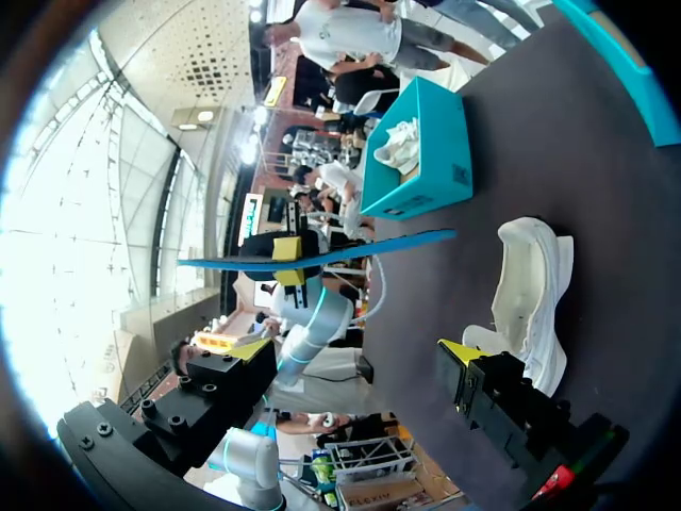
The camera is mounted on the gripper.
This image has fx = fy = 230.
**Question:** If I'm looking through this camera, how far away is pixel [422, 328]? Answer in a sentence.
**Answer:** From the viewpoint of this photo, pixel [422, 328] is 558 mm away.

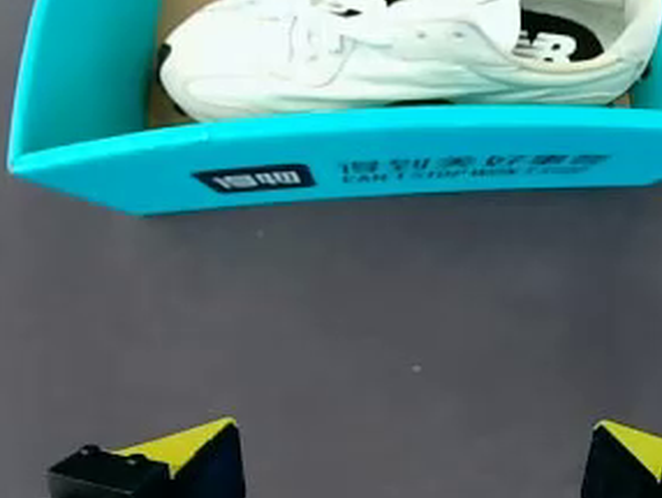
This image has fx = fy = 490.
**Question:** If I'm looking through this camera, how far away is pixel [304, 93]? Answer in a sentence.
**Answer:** From the viewpoint of this photo, pixel [304, 93] is 245 mm away.

